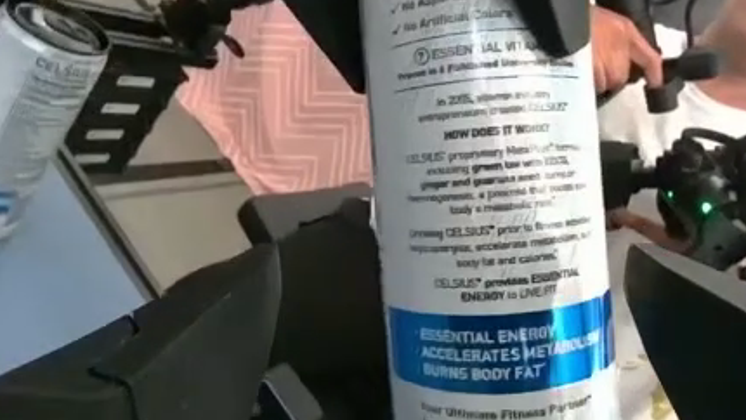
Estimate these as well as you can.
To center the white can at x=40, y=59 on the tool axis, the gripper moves 22cm left and 1cm up.
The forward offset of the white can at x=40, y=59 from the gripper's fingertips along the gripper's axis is 22cm.
